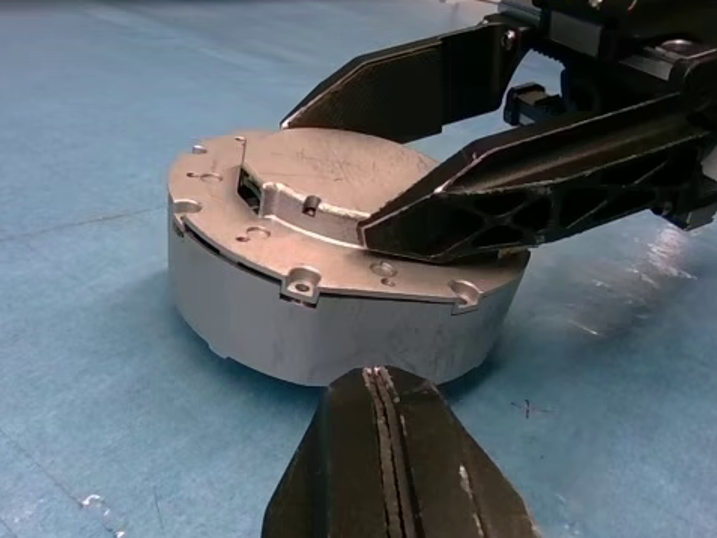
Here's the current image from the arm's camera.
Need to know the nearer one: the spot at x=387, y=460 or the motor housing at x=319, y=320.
spot at x=387, y=460

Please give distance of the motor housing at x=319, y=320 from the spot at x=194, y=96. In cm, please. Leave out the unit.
25.5

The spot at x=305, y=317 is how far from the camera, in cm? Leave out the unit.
12.0

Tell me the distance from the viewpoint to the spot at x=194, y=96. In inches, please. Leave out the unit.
13.2

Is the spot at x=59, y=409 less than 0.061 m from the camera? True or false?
false

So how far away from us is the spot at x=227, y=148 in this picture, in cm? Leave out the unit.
15.5

